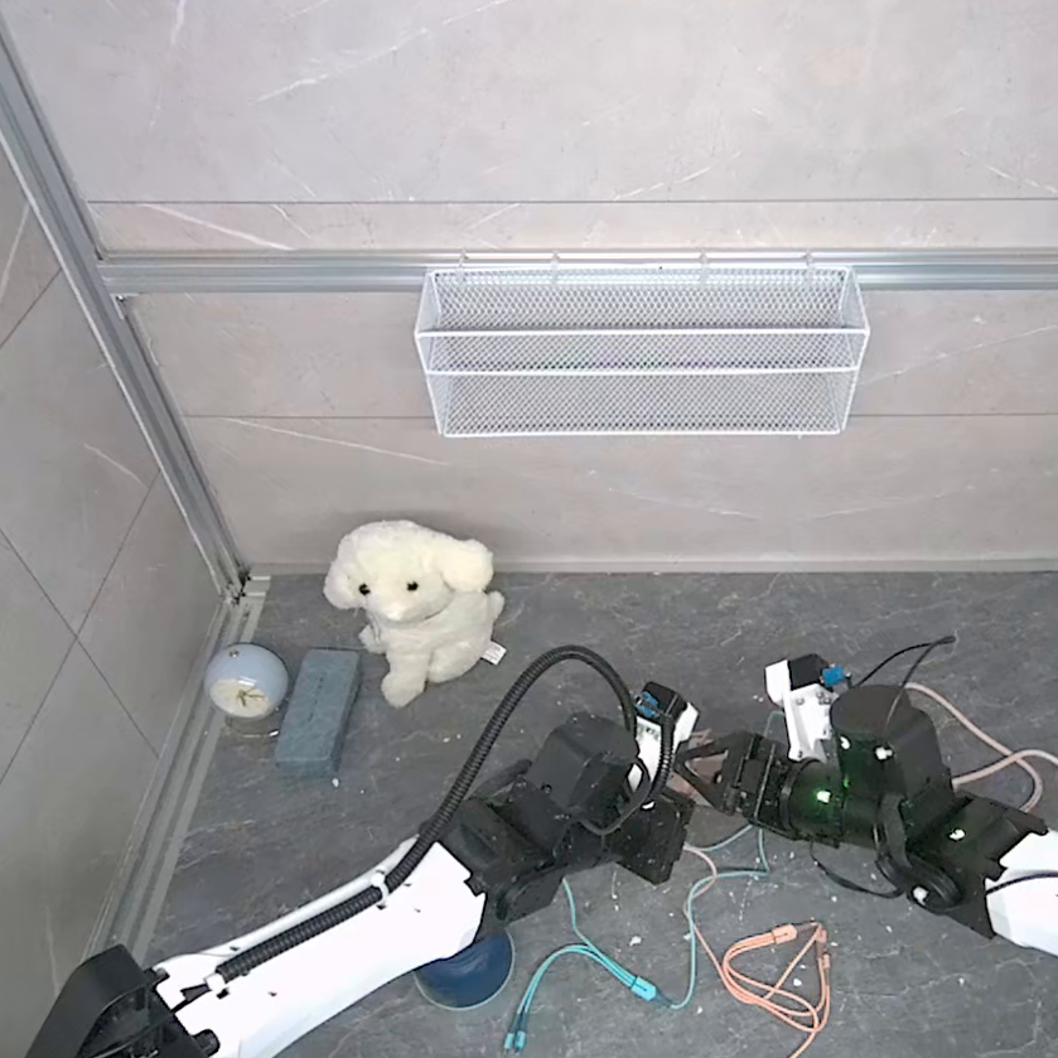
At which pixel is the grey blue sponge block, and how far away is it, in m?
(324, 691), 1.067 m
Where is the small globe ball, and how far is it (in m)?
(246, 681), 1.022 m
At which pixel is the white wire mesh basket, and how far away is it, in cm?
(558, 366), 95.6 cm
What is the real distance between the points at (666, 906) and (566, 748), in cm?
38.4
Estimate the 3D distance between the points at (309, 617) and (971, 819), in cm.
86.2
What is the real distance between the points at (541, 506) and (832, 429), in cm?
40.1
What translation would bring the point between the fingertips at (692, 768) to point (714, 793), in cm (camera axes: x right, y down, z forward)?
1.1, 1.0, -7.7
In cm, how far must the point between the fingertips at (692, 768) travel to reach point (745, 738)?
9.6
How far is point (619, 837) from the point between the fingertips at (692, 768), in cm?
13.4
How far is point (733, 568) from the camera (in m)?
1.240
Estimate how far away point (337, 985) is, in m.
0.459
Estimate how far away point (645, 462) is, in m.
1.143
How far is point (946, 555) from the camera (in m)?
1.260
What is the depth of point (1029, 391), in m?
1.064
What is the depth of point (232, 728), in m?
1.075
